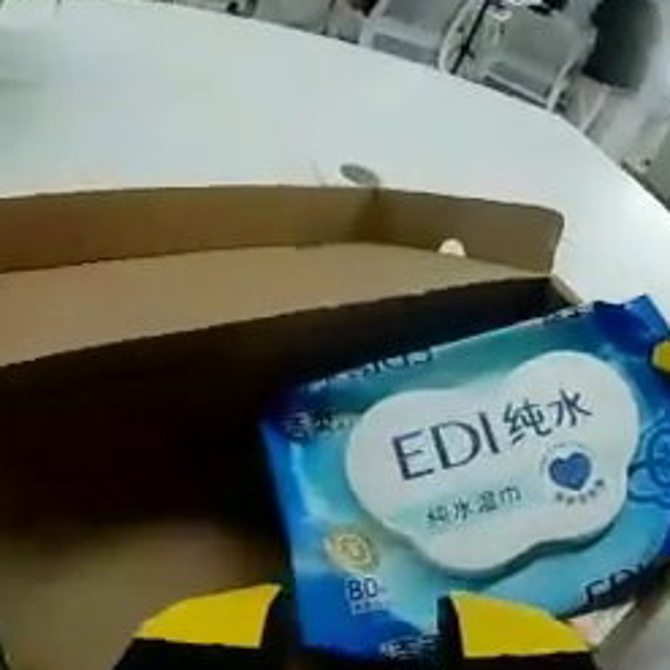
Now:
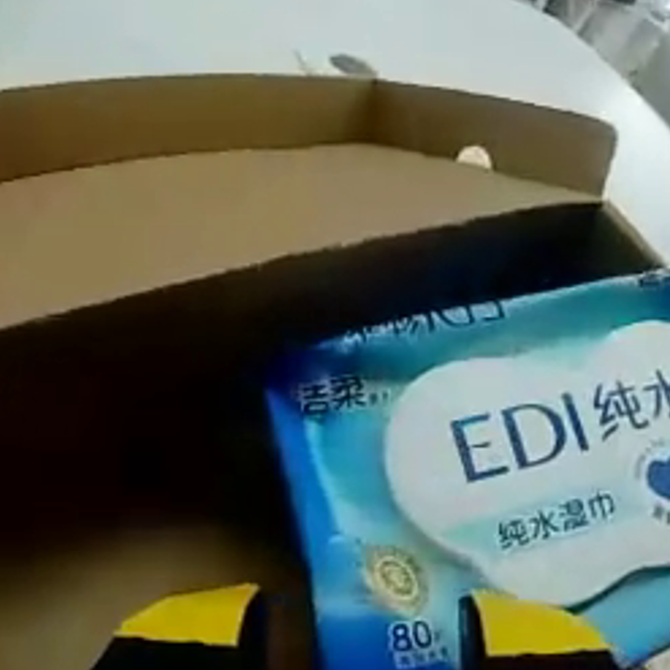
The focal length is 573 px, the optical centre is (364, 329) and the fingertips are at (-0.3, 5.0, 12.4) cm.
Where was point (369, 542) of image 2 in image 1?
[333, 523]
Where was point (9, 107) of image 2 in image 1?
[84, 205]
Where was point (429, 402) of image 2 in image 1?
[379, 425]
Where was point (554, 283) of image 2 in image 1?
[480, 331]
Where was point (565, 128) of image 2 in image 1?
[522, 219]
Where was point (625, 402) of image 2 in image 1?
[531, 416]
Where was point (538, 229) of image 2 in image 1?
[488, 297]
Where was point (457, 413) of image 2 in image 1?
[397, 432]
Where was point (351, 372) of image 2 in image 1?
[322, 407]
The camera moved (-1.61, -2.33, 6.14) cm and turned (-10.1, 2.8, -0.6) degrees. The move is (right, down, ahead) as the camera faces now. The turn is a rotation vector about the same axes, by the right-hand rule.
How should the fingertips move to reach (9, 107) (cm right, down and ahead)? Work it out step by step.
Same point in image 1: (84, 205)
Lens distortion: too large to triangulate
Estimated depth: about 18.8 cm
Right of the camera: about -14.5 cm
Down from the camera: about -9.1 cm
Offset = (right, down, depth) - fingertips = (-14.5, -9.1, 18.8) - (-0.3, 5.0, 12.4) = (-14.2, -14.1, 6.4) cm
Would the fingertips close on that exact spot? no
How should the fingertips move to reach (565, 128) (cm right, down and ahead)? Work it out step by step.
Same point in image 1: (522, 219)
Lens distortion: too large to triangulate
Estimated depth: about 24.7 cm
Right of the camera: about 9.5 cm
Down from the camera: about -9.5 cm
Offset = (right, down, depth) - fingertips = (9.5, -9.5, 24.7) - (-0.3, 5.0, 12.4) = (9.8, -14.5, 12.3) cm
Would the fingertips close on that exact spot? no
